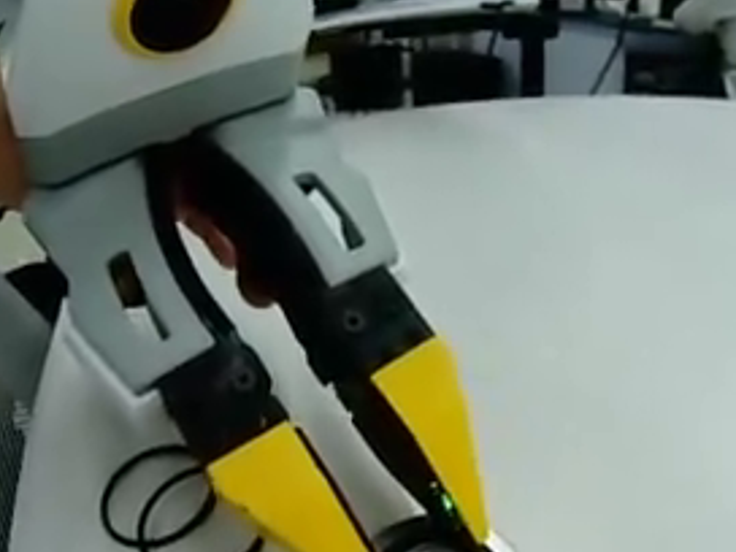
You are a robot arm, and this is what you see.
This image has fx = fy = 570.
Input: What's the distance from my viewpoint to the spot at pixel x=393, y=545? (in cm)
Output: Roughly 12.6 centimetres.
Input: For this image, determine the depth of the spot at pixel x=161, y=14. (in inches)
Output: Looks like 3.8 inches.
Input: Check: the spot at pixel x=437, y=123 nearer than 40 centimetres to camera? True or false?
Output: false
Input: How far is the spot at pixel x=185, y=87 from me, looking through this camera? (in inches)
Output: The depth is 4.5 inches.
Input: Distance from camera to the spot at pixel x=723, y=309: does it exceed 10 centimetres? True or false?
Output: true
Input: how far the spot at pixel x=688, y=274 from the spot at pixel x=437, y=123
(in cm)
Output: Just about 31.4 centimetres.
